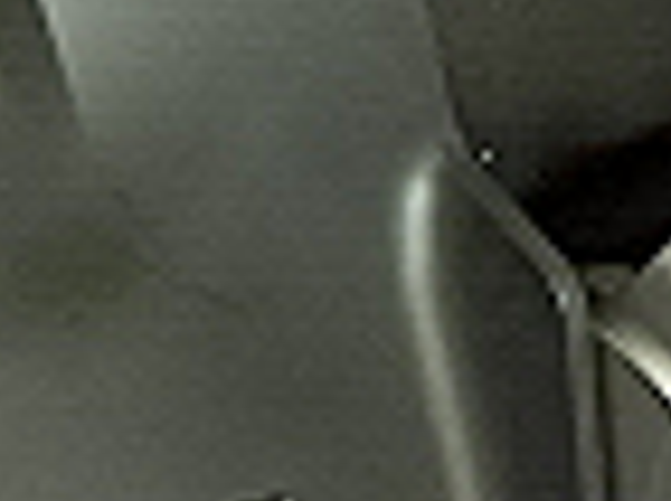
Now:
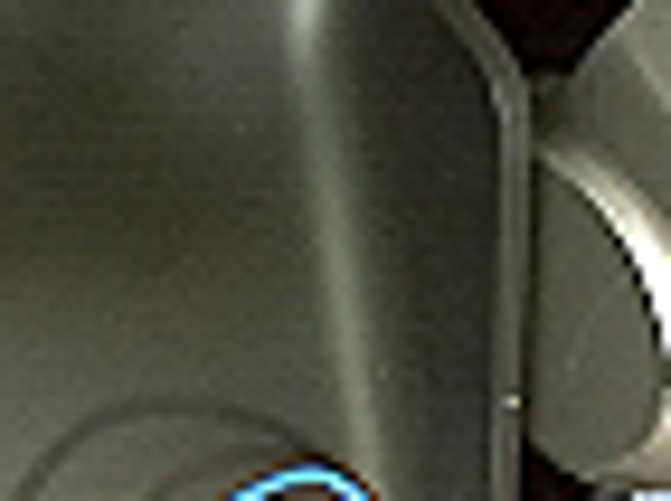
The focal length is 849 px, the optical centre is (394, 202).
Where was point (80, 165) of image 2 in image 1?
[262, 377]
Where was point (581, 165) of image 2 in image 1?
[637, 348]
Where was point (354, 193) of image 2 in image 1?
[457, 373]
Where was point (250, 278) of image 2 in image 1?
[384, 446]
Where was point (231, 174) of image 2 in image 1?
[365, 369]
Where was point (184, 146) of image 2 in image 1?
[331, 353]
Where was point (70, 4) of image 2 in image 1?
[252, 267]
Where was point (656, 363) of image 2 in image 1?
out of view
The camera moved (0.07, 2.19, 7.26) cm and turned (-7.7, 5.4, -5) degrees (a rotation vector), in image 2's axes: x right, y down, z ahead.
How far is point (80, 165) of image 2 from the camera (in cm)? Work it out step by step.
Same point in image 1: (262, 377)
Lens distortion: small
Corrected for the turn = (262, 377) rotated by (7.7, -5.4, 5) degrees = (172, 247)
Parallax in x = 172 - 80 = 92 px
Pixels from centre = 172 - 394 = -222 px
Depth = (focal length * move right - pixels from centre * move ahead) / parallax = (849 * 0.07 - (-222) * 7.26) / 92 = (59.43 - (-1611.72)) / 92 = 1671.15 / 92 = 18.2 cm
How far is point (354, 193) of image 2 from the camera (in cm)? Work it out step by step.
Same point in image 1: (457, 373)
Lens distortion: small
Corrected for the turn = (457, 373) rotated by (7.7, -5.4, 5) degrees = (367, 258)
Parallax in y = 258 - 193 = 65 px
Pixels from centre = 258 - 202 = 56 px
Depth = (focal length * move down - pixels from centre * move ahead) / parallax = (849 * 2.19 - 56 * 7.26) / 65 = (1859.31 - 406.56) / 65 = 1452.75 / 65 = 22.4 cm
